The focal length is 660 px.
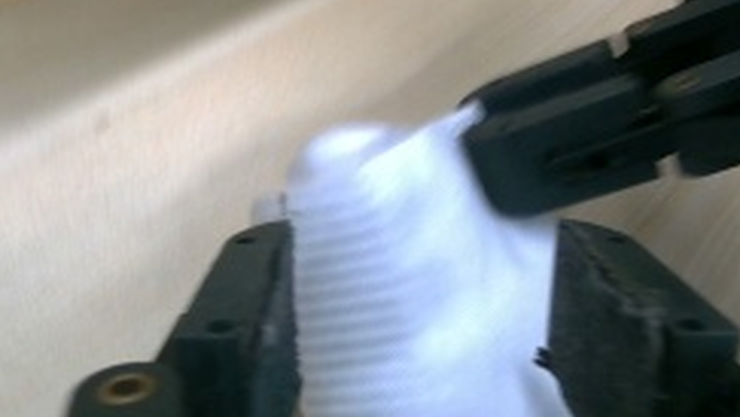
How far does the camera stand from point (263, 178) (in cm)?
16.8

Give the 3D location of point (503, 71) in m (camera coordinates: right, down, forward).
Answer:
(0.044, -0.045, 0.220)

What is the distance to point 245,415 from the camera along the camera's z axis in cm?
7.0

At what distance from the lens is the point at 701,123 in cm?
13.2

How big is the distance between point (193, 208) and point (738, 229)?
0.20 metres

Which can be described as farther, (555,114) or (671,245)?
(671,245)

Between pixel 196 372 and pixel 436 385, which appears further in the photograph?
pixel 436 385

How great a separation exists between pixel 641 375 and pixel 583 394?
15 mm

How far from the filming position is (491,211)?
0.15 meters

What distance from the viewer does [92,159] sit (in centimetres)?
15.2

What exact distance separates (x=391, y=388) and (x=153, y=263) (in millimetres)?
68

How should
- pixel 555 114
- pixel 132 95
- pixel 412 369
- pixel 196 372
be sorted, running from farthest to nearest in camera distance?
1. pixel 132 95
2. pixel 555 114
3. pixel 412 369
4. pixel 196 372

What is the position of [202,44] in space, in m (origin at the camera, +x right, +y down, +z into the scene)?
(-0.044, -0.043, 0.175)

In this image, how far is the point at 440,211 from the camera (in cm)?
13.8

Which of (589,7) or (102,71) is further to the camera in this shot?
(589,7)

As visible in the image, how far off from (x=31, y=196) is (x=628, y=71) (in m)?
0.13

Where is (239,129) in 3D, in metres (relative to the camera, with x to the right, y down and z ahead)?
(-0.034, -0.020, 0.170)

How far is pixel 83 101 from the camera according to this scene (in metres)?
0.15

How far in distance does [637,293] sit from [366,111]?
0.406ft

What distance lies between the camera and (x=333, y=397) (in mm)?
114

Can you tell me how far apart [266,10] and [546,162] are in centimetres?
9.2

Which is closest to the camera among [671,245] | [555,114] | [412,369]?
[412,369]

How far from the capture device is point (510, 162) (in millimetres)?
146
